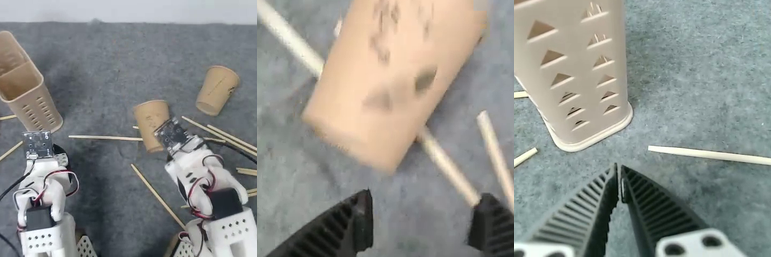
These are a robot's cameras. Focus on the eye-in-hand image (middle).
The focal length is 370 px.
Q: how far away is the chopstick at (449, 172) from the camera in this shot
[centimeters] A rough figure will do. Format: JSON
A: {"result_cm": 24}
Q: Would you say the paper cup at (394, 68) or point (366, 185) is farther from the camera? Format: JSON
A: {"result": "point (366, 185)"}
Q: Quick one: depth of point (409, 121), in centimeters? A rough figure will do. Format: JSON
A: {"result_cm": 19}
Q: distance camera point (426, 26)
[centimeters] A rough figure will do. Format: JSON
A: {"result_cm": 18}
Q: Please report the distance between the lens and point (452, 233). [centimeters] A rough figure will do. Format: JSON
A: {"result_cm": 23}
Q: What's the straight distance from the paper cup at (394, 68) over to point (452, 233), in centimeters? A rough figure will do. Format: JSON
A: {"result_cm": 11}
